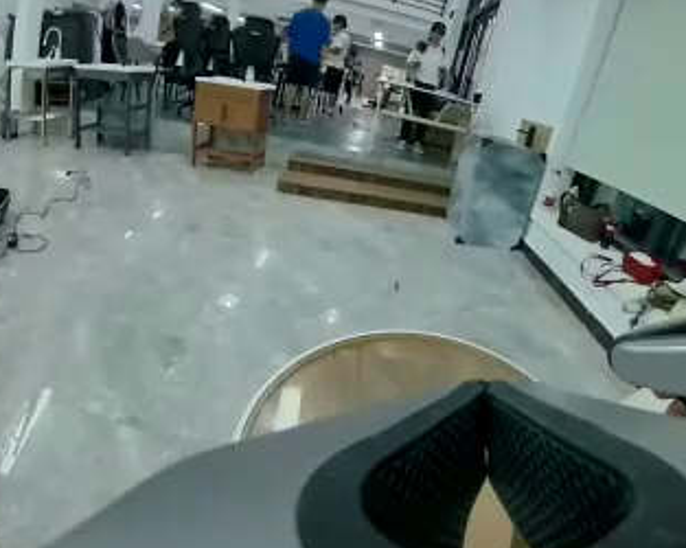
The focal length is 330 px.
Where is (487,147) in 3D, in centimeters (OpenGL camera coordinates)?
(88.6, 81.1, -188.3)

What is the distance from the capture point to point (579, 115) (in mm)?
1669

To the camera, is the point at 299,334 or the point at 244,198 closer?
the point at 299,334

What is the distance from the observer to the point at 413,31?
4408 millimetres

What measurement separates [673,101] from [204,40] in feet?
14.500

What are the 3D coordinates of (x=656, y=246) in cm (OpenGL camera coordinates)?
(154.2, 8.9, -117.1)

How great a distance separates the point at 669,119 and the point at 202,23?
408.6 cm

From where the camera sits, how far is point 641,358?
13.3cm

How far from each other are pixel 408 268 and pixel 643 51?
6.407ft

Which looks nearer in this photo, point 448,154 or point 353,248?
point 353,248

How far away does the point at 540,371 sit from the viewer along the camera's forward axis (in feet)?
3.999

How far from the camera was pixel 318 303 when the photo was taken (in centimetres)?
155.4

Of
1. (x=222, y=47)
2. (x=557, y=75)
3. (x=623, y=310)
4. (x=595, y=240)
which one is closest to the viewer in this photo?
(x=623, y=310)

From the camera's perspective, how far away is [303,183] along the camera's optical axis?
268.1cm

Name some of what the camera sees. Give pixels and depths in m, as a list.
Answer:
- table (347, 384): 0.678 m

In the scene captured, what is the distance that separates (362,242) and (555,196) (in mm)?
1384

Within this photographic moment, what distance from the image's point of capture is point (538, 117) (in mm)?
2044

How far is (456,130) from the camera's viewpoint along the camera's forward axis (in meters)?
3.068
